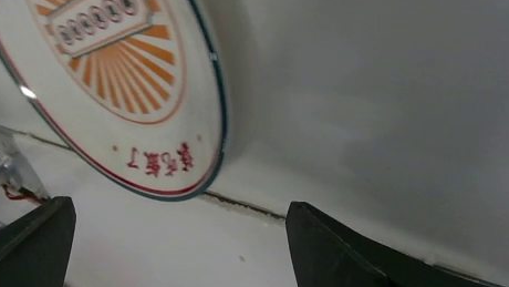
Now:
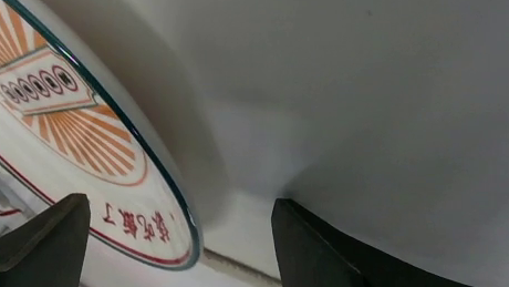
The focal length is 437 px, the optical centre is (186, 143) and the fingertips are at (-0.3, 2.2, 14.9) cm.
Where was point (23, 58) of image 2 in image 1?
out of view
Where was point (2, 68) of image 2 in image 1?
[66, 4]
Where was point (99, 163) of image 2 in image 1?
[135, 101]
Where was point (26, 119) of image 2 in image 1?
[72, 63]
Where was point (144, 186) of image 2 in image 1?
[174, 118]
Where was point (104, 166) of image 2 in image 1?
[139, 104]
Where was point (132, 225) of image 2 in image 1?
[155, 165]
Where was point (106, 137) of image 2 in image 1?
[151, 65]
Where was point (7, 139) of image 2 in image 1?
[49, 90]
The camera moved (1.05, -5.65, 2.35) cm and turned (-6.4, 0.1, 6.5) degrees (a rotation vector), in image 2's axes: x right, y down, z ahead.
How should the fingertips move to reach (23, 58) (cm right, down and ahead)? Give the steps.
Same point in image 1: out of view, so can't triangulate
Estimated depth ~ 17.2 cm
Right of the camera = (x - centre x) * depth / focal length = (23 - 186) * 17.2 / 437 = -6.4 cm
Down from the camera = (y - centre y) * depth / focal length = (58 - 143) * 17.2 / 437 = -3.3 cm
From the fingertips = (right, down, depth) - fingertips = (-6.4, -3.3, 17.2) - (-0.3, 2.2, 14.9) = (-6.1, -5.5, 2.3) cm
Between the fingers? no
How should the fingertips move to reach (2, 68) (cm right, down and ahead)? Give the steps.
Same point in image 1: (66, 4)
Lens distortion: small
Without the rotation = (66, 4) rotated by (6.4, -0.1, -6.5) degrees = (42, -36)
Parallax in y = -36 - 68 = -104 px
Pixels from centre = -36 - 143 = -179 px
Depth = (focal length * move down - pixels from centre * move ahead) / parallax = (437 * (-5.65) - (-179) * 2.35) / (-104) = (-2469.05 - (-420.65)) / (-104) = -2048.4 / (-104) = 19.7 cm
Right of the camera = (x - centre x) * depth / focal length = (2 - 186) * 19.7 / 437 = -8.3 cm
Down from the camera = (y - centre y) * depth / focal length = (68 - 143) * 19.7 / 437 = -3.4 cm
From the fingertips = (right, down, depth) - fingertips = (-8.3, -3.4, 19.7) - (-0.3, 2.2, 14.9) = (-8.0, -5.6, 4.8) cm
Between the fingers? no
